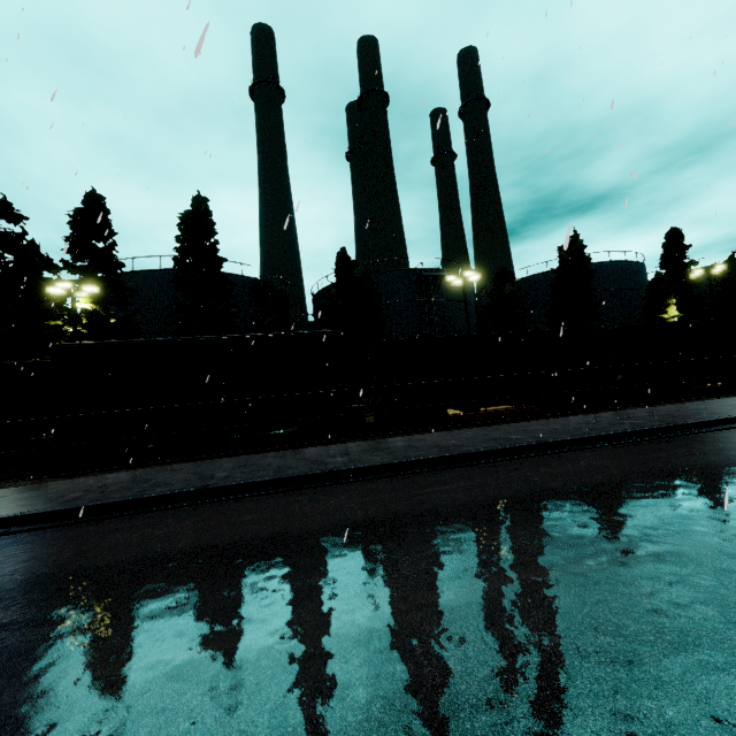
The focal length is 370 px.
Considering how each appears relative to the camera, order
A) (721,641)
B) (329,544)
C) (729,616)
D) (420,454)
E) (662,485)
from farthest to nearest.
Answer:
(420,454)
(662,485)
(329,544)
(729,616)
(721,641)

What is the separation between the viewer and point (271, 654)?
2992 mm

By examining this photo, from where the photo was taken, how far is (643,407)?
18922 mm

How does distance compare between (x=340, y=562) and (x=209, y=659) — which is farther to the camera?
(x=340, y=562)

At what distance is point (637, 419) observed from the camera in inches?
535

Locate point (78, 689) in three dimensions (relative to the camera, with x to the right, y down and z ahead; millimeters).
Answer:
(-2207, 2453, 2809)

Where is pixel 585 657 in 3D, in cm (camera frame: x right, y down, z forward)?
(157, 209, 265)

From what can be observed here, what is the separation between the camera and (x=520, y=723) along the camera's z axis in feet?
7.16

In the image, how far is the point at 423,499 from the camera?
22.6 ft

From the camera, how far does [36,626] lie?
379 cm

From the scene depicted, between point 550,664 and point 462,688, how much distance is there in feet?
2.22

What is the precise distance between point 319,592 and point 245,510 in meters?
3.96

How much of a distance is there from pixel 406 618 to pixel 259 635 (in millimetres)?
1317

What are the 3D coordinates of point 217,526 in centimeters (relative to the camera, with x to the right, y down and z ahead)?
(-264, 278, 647)

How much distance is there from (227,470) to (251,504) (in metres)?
3.33

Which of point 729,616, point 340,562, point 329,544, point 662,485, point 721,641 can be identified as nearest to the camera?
point 721,641

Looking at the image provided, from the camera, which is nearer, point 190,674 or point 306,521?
point 190,674

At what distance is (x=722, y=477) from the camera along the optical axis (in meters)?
6.52

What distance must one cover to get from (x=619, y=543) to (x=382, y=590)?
290cm

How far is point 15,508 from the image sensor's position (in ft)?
27.9

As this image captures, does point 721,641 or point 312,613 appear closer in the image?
point 721,641

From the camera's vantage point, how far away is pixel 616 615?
307cm

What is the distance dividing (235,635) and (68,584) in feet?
9.87
